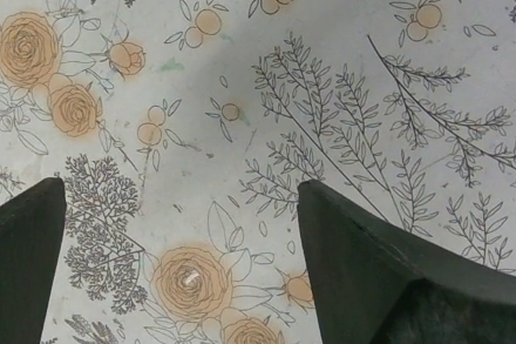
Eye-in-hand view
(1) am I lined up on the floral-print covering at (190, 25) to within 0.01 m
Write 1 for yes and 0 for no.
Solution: 0
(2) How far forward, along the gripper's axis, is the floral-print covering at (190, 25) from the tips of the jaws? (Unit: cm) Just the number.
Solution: 10.8
